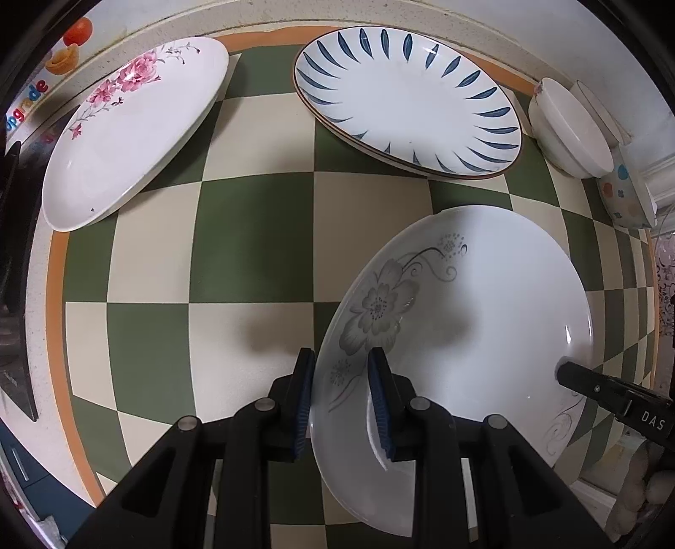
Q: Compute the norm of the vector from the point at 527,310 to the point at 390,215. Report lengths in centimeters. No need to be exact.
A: 13 cm
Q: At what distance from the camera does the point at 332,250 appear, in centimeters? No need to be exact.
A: 16 cm
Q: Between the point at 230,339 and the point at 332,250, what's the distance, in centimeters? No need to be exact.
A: 9 cm
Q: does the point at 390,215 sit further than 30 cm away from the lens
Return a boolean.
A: false
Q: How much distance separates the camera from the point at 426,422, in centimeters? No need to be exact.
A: 7 cm
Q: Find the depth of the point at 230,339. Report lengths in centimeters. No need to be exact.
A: 15 cm
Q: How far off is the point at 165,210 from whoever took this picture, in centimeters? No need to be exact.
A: 15 cm
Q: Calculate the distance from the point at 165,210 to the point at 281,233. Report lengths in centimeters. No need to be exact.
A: 10 cm
